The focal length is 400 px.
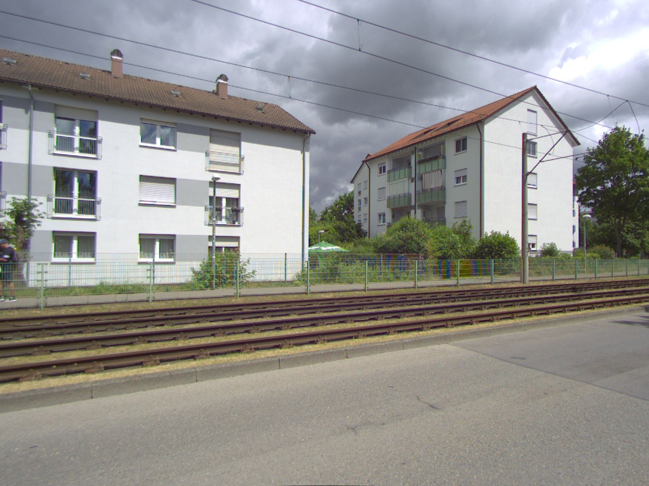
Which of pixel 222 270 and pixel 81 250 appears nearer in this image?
pixel 222 270

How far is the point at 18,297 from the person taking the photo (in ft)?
36.7

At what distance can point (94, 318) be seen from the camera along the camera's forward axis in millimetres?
9456

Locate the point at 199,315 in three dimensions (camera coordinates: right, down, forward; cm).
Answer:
(-286, 159, 916)

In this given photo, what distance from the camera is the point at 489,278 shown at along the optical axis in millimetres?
18851

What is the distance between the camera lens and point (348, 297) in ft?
42.6

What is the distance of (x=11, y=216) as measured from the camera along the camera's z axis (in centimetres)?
1721

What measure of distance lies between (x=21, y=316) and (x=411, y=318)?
28.6 ft

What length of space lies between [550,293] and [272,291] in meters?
9.40

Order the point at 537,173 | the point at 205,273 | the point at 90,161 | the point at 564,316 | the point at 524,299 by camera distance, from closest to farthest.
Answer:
1. the point at 564,316
2. the point at 524,299
3. the point at 205,273
4. the point at 90,161
5. the point at 537,173

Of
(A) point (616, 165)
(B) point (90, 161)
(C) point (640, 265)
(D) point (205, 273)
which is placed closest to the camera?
(D) point (205, 273)

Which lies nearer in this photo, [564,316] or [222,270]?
[564,316]

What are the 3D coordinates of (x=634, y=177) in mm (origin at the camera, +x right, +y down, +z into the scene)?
(32366, -6558, 41484)

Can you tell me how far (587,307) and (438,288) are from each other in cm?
551

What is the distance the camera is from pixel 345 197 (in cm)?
7396

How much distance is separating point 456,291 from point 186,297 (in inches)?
343

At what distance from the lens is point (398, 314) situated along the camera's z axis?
958 cm

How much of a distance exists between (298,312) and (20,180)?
15076mm

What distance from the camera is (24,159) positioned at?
17448 mm

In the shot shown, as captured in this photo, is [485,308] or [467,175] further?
[467,175]

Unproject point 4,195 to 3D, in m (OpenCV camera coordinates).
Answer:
(-13.58, -1.95, 17.11)

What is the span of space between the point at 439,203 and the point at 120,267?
96.2 ft

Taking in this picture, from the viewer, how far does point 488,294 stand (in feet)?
46.4
